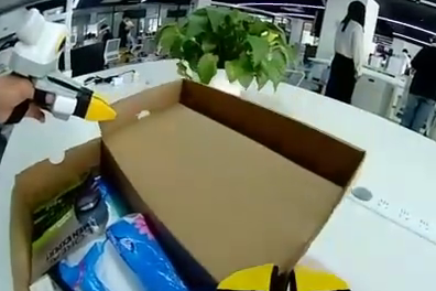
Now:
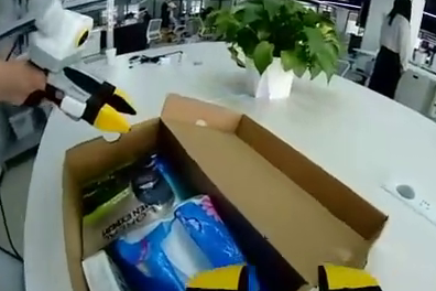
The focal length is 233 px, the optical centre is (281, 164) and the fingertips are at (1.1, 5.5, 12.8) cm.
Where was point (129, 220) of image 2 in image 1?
[69, 242]
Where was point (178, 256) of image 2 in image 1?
[111, 276]
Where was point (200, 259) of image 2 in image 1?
[132, 278]
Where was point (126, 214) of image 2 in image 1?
[66, 236]
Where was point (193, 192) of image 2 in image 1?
[127, 211]
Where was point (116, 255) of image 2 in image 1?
[59, 279]
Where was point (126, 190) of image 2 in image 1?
[68, 212]
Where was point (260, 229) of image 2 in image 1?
[188, 245]
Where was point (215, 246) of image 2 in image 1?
[147, 264]
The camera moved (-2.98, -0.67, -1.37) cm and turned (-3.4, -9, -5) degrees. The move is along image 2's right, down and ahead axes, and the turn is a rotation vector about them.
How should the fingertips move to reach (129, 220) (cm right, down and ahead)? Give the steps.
Match in image 1: (69, 242)
Lens distortion: too large to triangulate
Estimated depth ~ 18.0 cm
Right of the camera ~ -14.4 cm
Down from the camera ~ 5.2 cm
From the fingertips = (right, down, depth) - fingertips = (-14.4, 5.2, 18.0) - (1.1, 5.5, 12.8) = (-15.5, -0.3, 5.2) cm
If I closed now, would that point be between the fingertips? no
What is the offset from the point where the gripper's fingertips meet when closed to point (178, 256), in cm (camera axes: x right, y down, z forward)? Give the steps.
Match in image 1: (111, 276)
Lens distortion: too large to triangulate
Estimated depth ~ 15.5 cm
Right of the camera ~ -7.8 cm
Down from the camera ~ 7.0 cm
From the fingertips = (right, down, depth) - fingertips = (-7.8, 7.0, 15.5) - (1.1, 5.5, 12.8) = (-8.9, 1.5, 2.7) cm
If I closed now, would that point be between the fingertips? no
